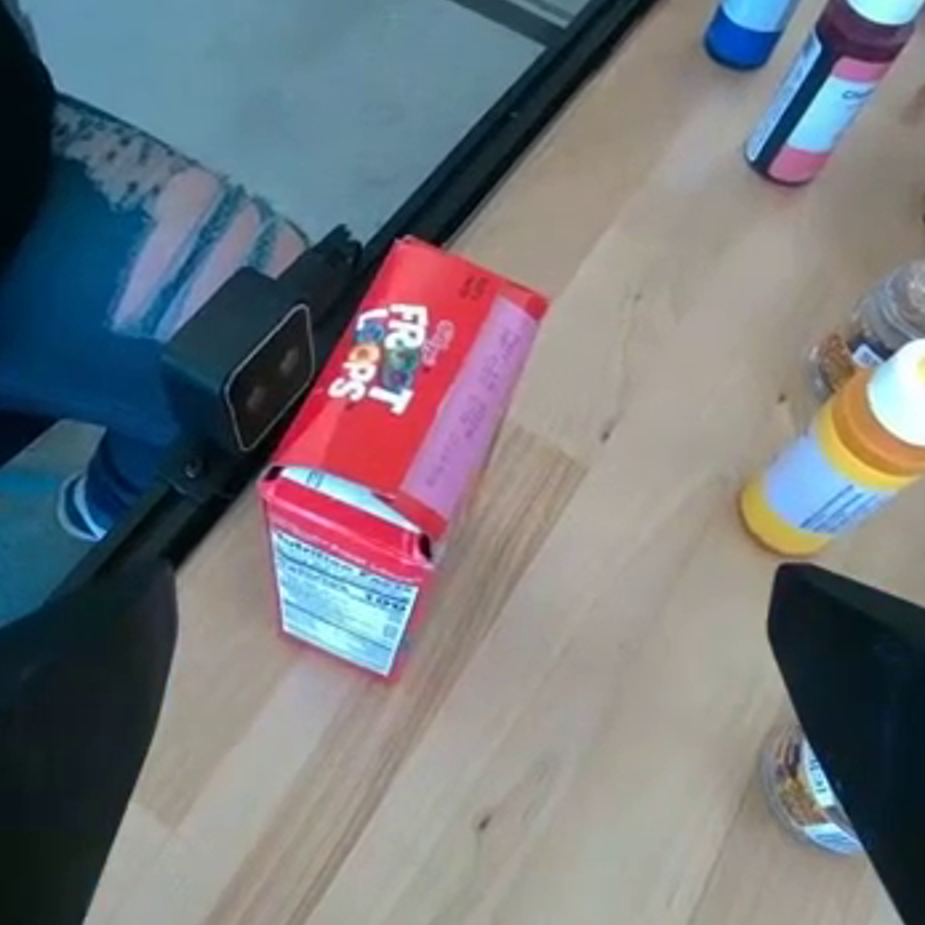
Suppose a sheet of paper hides the photo's left half. Would most of the orange-and-white bottle seen at (x=889, y=427) be hidden?

No

If I tell the robot to shift its gripper leftward in the camera frame, will that help it reach the orange-and-white bottle seen at (x=889, y=427)?

No

